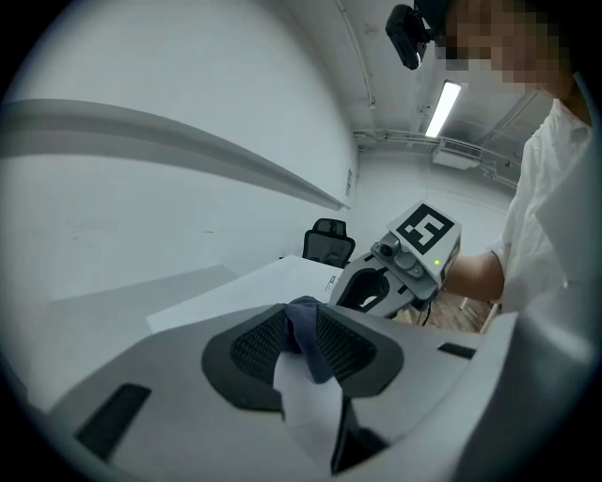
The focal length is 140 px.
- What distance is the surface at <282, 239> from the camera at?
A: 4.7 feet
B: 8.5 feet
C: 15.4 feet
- A
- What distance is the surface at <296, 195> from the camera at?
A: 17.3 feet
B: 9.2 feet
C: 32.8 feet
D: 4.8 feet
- D
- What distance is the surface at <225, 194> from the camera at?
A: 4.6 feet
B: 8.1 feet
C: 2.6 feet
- C
